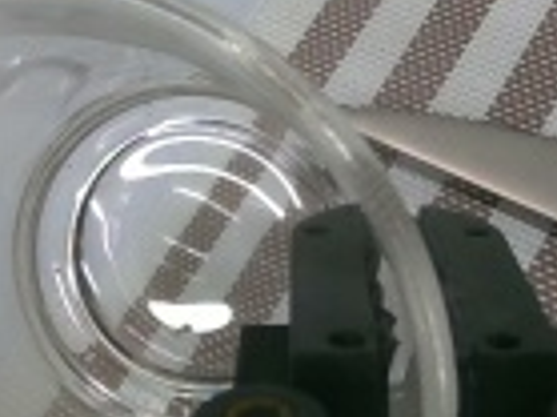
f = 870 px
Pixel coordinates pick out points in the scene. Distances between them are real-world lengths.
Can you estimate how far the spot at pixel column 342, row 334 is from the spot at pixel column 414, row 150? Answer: Just about 10 cm.
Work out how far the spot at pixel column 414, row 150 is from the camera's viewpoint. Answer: The spot at pixel column 414, row 150 sits about 17 cm away.
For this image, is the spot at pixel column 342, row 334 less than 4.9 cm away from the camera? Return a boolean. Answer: False
